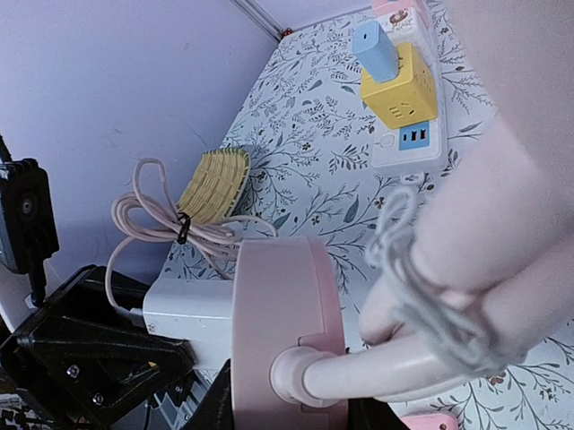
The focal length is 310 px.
How far back from the lens is the spot at pixel [237, 213]?
a) 19.2 inches
b) 5.7 inches
c) 10.5 inches
d) 3.1 inches
a
Tell me if the socket at [406, 148] is beyond 30 inches from the camera.
a) No
b) Yes
a
Estimate how far from the lens the straw coaster at [213, 184] is.
a) 45.1 inches
b) 22.0 inches
c) 10.7 inches
b
Give the depth of the spot at pixel [86, 365] relative to the camera.
a) 2.8 inches
b) 1.7 inches
c) 7.4 inches
d) 4.5 inches
d
